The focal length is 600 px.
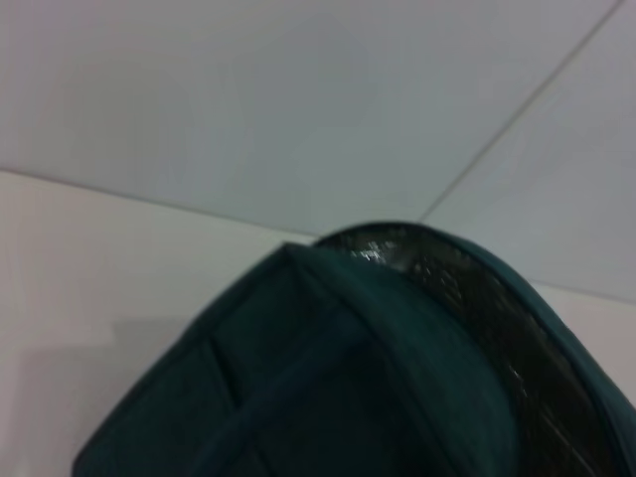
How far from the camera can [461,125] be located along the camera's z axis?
0.48m

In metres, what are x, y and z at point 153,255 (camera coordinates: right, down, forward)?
(-0.109, 0.010, 0.420)

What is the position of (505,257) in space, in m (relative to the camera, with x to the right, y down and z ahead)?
(0.208, 0.018, 0.655)

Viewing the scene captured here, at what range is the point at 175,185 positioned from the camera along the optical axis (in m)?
0.45

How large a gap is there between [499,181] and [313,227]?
0.571 ft

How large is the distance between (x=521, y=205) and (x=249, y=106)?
12.01 inches

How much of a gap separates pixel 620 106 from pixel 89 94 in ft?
1.39

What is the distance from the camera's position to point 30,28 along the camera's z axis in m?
0.33

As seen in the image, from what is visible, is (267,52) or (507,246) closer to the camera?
(267,52)

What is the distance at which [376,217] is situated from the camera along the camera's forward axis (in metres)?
0.54

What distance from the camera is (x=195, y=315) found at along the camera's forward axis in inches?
15.83

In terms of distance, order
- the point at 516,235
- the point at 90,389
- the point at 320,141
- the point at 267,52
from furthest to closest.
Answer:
the point at 516,235
the point at 320,141
the point at 267,52
the point at 90,389

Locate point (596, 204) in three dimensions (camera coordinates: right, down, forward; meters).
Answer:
(0.289, -0.038, 0.621)

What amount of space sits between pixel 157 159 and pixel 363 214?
7.48 inches

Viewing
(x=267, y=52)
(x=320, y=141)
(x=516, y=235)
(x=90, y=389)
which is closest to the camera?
(x=90, y=389)

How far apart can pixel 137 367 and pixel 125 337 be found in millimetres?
21

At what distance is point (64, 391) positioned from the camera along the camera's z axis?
0.32 m

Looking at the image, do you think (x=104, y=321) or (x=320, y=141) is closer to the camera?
(x=104, y=321)

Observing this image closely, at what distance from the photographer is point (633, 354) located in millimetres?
739

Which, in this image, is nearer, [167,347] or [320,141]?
[167,347]

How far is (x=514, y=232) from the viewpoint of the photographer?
0.62 m

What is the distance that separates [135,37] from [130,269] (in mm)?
146

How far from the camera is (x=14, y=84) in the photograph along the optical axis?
356mm
